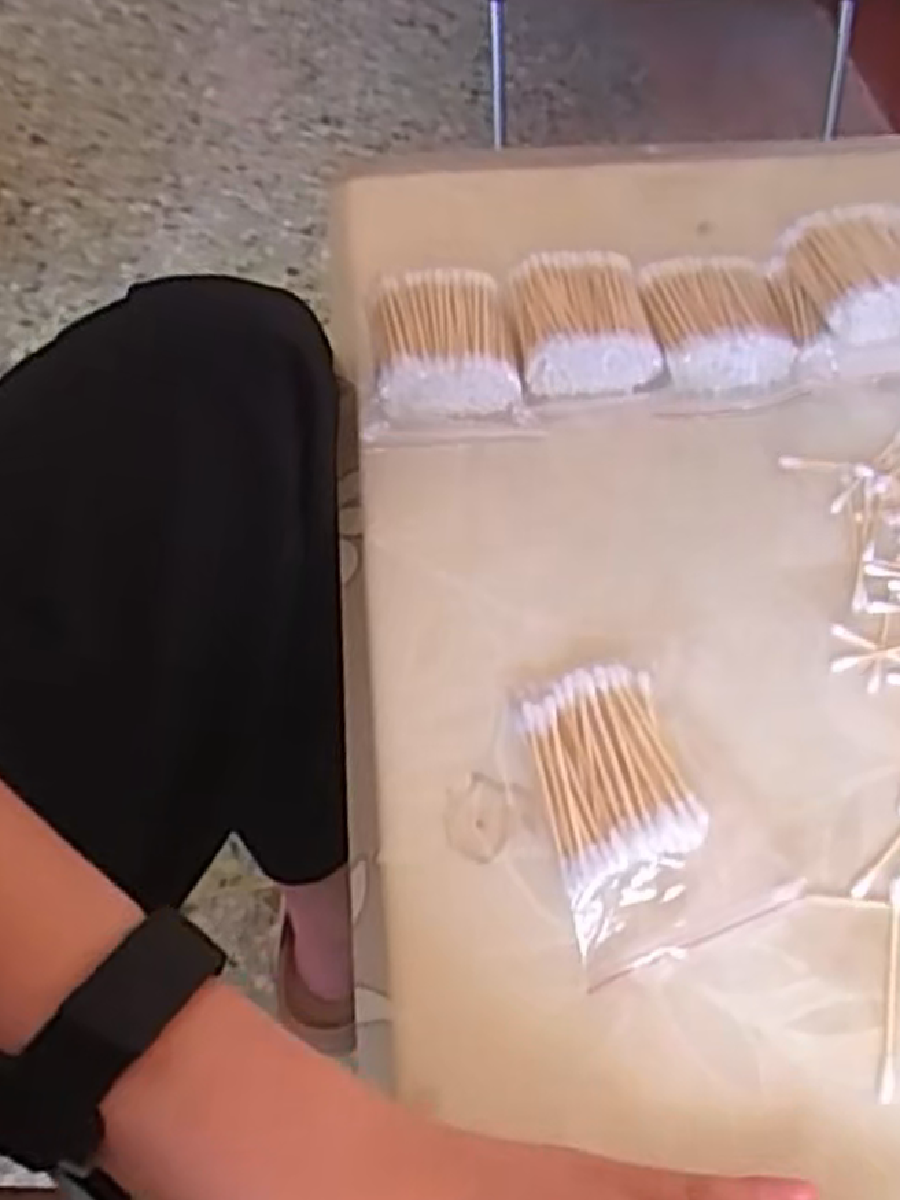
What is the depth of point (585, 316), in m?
0.477
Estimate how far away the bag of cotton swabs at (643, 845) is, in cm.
36.6
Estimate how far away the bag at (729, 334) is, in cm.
49.8
